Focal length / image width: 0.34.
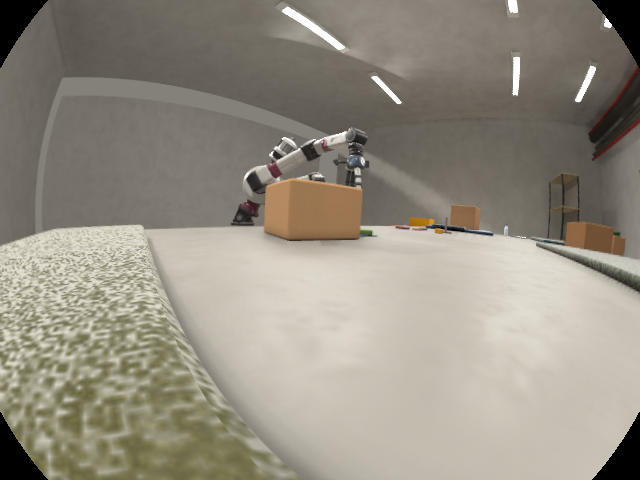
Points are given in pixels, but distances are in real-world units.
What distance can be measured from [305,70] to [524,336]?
551.9 cm

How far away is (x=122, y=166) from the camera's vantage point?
13.303ft

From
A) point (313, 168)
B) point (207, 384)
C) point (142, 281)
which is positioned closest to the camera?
point (207, 384)

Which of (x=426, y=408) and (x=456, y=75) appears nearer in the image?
(x=426, y=408)

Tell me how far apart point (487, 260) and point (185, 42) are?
5270 mm

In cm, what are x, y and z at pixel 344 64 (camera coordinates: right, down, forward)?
(52.7, -377.8, 363.1)

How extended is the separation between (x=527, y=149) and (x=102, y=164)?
1167.9cm

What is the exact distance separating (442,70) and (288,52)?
3.25 m

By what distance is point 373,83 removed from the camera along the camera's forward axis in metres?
4.27

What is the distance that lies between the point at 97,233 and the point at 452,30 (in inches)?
183.17

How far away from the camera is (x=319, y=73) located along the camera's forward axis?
13.291 ft

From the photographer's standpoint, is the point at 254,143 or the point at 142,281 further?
the point at 254,143

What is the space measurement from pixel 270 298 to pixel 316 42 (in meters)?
4.68

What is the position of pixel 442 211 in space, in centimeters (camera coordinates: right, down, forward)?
(365.6, -85.1, 579.2)

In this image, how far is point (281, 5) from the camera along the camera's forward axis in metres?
1.91

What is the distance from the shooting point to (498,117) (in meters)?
4.14

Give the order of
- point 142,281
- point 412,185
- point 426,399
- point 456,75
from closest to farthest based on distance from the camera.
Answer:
point 426,399 → point 142,281 → point 456,75 → point 412,185

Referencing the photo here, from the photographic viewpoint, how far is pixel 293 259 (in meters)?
0.36

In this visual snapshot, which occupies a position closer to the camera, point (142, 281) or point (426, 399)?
point (426, 399)

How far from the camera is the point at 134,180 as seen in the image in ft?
14.49

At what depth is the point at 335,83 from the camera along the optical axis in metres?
4.46

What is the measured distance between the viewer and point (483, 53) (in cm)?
214.6

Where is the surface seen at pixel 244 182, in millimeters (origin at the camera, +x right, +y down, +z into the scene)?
(-457, -348, 1240)
